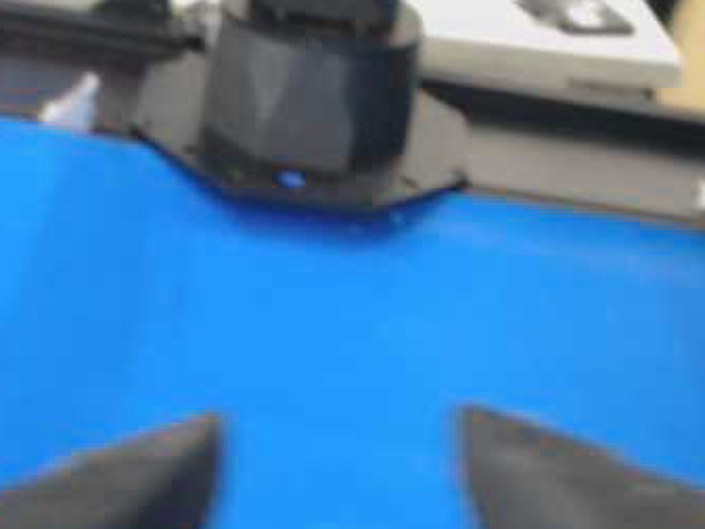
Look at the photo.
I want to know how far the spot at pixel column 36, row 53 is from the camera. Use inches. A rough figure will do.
35
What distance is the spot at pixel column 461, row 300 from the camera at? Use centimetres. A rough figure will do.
72
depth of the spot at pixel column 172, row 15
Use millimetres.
964
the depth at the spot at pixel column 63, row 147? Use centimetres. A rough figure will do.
79
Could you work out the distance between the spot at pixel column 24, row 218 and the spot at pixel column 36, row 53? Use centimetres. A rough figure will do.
22
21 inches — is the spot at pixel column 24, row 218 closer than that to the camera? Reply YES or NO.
NO
